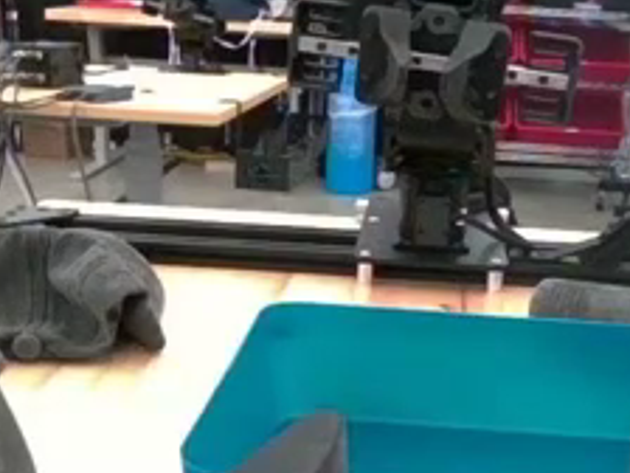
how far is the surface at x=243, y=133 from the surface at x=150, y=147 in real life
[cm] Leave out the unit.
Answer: 30.3
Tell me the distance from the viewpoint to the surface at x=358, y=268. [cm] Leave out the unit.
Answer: 78.6
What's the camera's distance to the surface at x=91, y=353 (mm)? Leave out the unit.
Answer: 609
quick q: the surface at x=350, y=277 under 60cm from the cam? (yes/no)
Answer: no
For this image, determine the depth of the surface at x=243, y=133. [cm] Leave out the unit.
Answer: 243.1
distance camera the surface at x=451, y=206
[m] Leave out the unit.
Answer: 0.762
